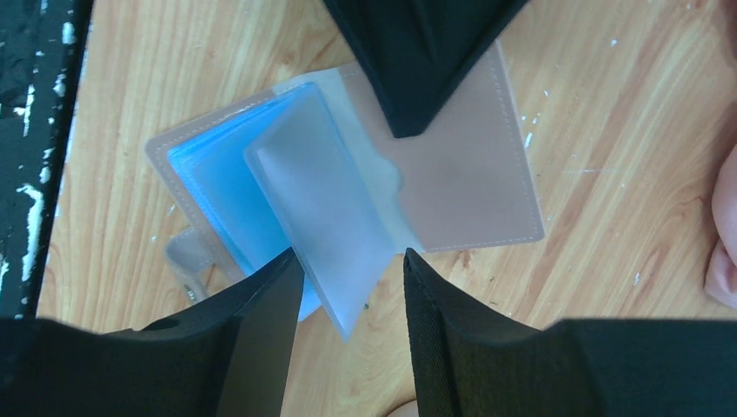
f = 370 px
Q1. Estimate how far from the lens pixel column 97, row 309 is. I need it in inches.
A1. 7.0 inches.

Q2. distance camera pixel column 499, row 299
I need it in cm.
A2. 24.2 centimetres.

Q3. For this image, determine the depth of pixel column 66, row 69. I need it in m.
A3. 0.146 metres.

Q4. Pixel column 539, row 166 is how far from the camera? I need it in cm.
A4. 21.8 centimetres.

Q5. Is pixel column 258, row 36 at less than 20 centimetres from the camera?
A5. Yep.

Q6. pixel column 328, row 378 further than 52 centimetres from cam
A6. Nope.

